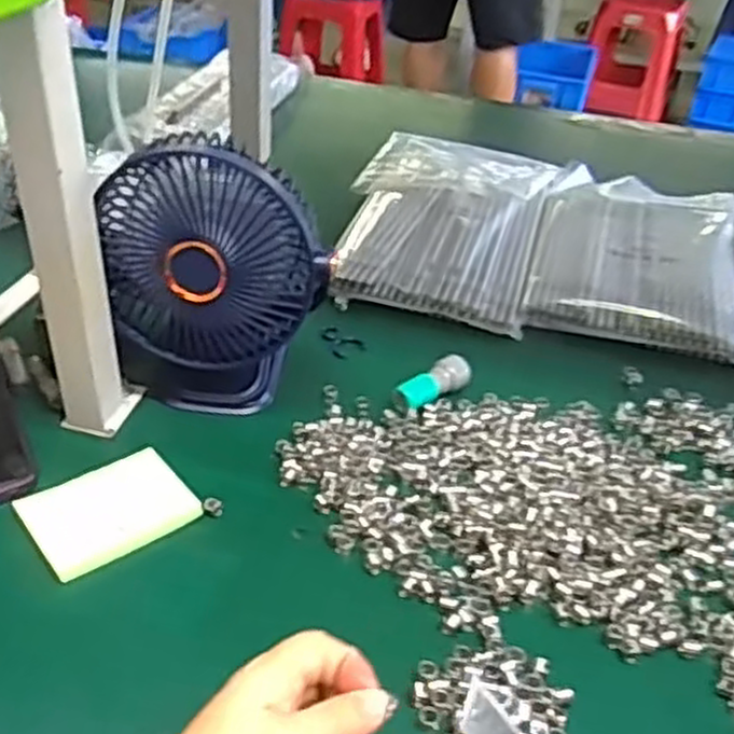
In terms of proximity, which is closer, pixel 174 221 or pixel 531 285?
pixel 174 221

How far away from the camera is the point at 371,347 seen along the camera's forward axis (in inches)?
27.34

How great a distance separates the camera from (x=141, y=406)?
0.604 m

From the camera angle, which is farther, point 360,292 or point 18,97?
point 360,292

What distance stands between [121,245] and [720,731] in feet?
1.453

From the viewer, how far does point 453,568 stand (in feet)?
1.615

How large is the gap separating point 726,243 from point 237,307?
52.9 cm

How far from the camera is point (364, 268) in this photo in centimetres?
77.1

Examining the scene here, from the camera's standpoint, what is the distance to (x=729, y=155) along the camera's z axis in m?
1.140

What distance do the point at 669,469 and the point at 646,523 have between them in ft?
0.218

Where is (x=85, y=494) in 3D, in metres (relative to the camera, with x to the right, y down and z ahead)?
(-0.174, 0.078, 0.507)

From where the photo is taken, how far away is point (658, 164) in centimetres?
114.8

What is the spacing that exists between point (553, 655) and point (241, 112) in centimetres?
54.4

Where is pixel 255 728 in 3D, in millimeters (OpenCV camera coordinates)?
(-40, 130, 291)

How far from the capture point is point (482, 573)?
0.492 m

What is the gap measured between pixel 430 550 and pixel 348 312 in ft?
0.919

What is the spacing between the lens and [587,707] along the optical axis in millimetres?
424

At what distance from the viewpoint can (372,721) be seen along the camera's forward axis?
0.317 m

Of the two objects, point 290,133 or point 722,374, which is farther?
point 290,133

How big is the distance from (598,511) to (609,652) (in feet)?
0.337

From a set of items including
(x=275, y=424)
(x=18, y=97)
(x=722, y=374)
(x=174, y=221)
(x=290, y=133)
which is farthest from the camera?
(x=290, y=133)

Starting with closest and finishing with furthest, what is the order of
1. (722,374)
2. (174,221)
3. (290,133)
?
(174,221), (722,374), (290,133)

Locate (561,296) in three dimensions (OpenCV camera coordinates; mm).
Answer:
(167, -59, 756)
